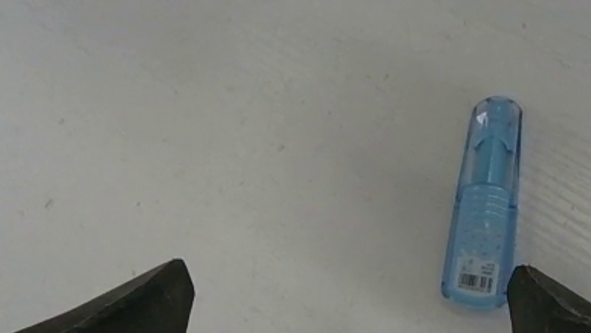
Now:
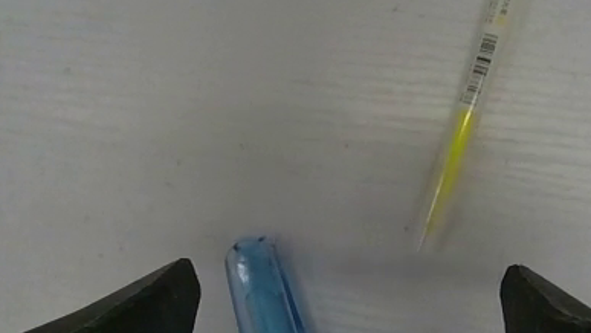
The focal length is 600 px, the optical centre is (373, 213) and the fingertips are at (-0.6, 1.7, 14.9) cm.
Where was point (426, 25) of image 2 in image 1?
out of view
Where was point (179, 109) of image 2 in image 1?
out of view
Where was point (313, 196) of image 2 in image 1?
[571, 84]
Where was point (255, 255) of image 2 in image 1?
[502, 111]
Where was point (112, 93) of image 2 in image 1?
out of view
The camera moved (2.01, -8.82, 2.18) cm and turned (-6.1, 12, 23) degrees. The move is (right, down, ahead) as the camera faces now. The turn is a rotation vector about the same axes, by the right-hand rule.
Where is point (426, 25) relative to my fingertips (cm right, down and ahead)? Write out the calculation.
In image 1: out of view, so can't triangulate
Depth: about 21.0 cm
Right of the camera = (x - centre x) * depth / focal length = (426 - 373) * 21.0 / 600 = 1.9 cm
Down from the camera = (y - centre y) * depth / focal length = (25 - 213) * 21.0 / 600 = -6.6 cm
Offset = (right, down, depth) - fingertips = (1.9, -6.6, 21.0) - (-0.6, 1.7, 14.9) = (2.5, -8.3, 6.1) cm
Is that point where the fingertips would close? no
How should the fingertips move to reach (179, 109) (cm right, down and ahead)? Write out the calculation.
In image 1: out of view, so can't triangulate
Depth: about 22.1 cm
Right of the camera = (x - centre x) * depth / focal length = (179 - 373) * 22.1 / 600 = -7.1 cm
Down from the camera = (y - centre y) * depth / focal length = (109 - 213) * 22.1 / 600 = -3.8 cm
Offset = (right, down, depth) - fingertips = (-7.1, -3.8, 22.1) - (-0.6, 1.7, 14.9) = (-6.5, -5.5, 7.2) cm
Is that point where the fingertips would close? no
